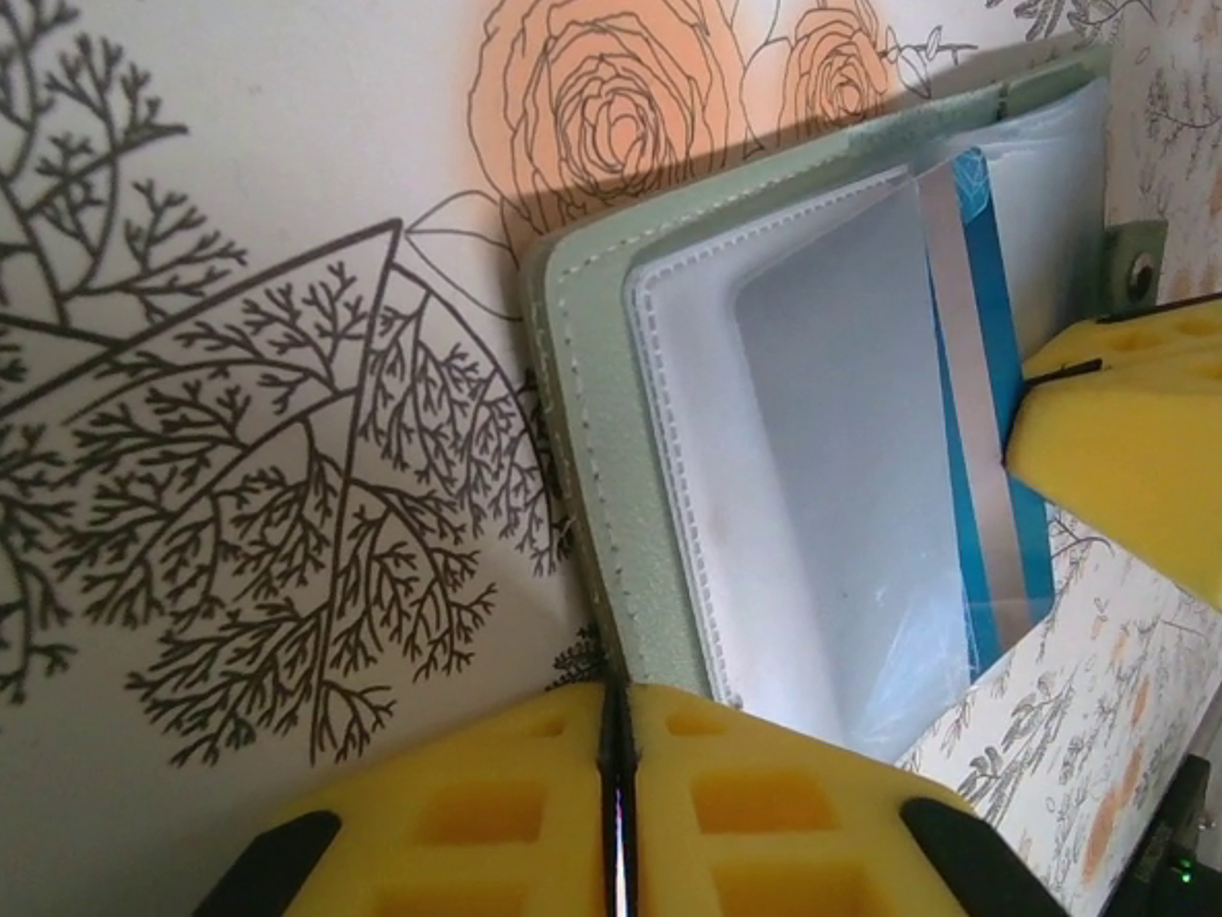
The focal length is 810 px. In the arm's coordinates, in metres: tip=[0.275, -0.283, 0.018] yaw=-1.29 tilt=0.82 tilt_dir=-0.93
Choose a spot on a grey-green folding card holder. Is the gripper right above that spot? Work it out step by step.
Grey-green folding card holder: pixel (587, 339)
Where the gripper would land: (598, 704)
Error right in the image ~ -0.003 m
Error up in the image ~ 0.044 m
Image right, in the arm's axes = (cos(yaw), sin(yaw)) = (cos(-1.29), sin(-1.29)) = (0.277, -0.961)
Image up, in the arm's axes = (-sin(yaw), cos(yaw)) = (0.961, 0.277)
Move = error right * image right + error up * image up = -0.003 * (0.277, -0.961) + 0.044 * (0.961, 0.277) = (0.041, 0.015) m
Goal = tip + move = (0.275, -0.283) + (0.041, 0.015) = (0.316, -0.268) m
Distance to move = sqrt(0.041**2 + 0.015**2) = 0.044 m
Lined up (within 0.02 m)? 0.044 >= 0.02, so no
